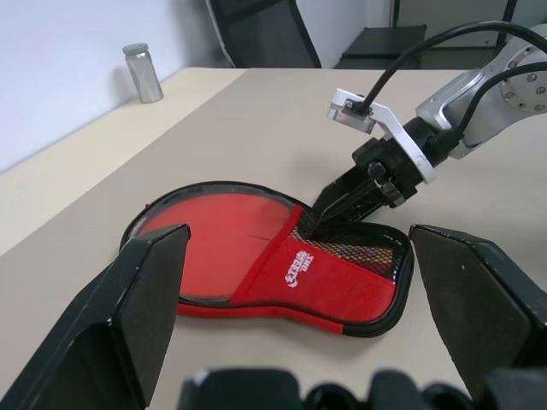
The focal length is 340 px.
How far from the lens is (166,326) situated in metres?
0.08

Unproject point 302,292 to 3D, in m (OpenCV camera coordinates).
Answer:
(0.024, 0.067, 0.262)

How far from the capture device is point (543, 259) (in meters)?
0.28

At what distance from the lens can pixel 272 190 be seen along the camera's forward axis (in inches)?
15.27

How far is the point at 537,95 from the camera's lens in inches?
9.46

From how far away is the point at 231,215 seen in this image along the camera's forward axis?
1.178 ft

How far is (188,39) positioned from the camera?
81.8 centimetres

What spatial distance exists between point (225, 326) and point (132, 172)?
11.80 inches

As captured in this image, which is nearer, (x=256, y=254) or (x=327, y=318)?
(x=327, y=318)

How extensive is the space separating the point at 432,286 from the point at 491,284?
24 mm

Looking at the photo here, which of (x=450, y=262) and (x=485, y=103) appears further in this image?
(x=485, y=103)

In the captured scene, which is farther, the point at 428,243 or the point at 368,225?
the point at 368,225

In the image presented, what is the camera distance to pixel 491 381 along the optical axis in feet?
0.17

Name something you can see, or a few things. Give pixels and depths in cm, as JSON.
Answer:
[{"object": "case", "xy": [341, 290], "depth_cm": 25.9}]

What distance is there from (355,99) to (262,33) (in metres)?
0.70

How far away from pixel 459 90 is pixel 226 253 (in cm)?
24.3

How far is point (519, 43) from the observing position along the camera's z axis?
0.790 ft

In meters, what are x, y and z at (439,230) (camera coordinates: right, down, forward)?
(0.045, 0.006, 0.091)
